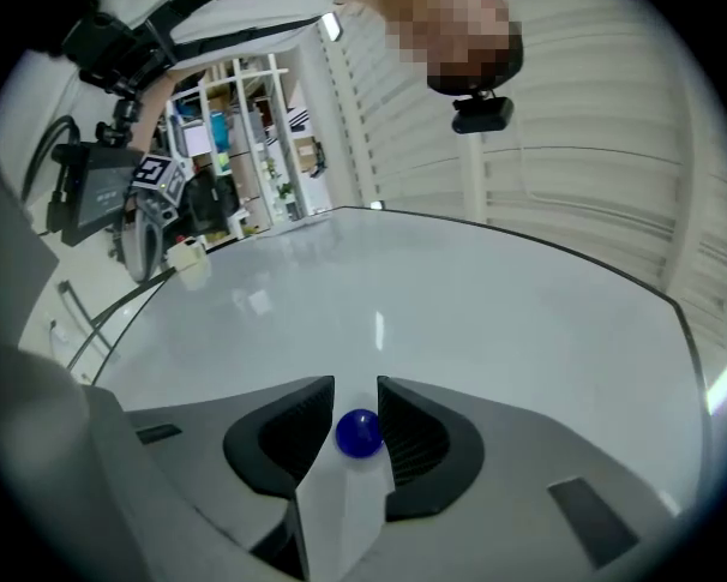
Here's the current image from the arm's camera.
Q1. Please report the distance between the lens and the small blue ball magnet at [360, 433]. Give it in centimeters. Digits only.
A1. 9.8

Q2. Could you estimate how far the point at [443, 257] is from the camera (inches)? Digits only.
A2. 11.1

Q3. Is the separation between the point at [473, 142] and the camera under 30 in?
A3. no

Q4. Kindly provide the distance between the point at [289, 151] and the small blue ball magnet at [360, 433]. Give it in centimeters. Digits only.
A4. 266.8

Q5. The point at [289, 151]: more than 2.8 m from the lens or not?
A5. no

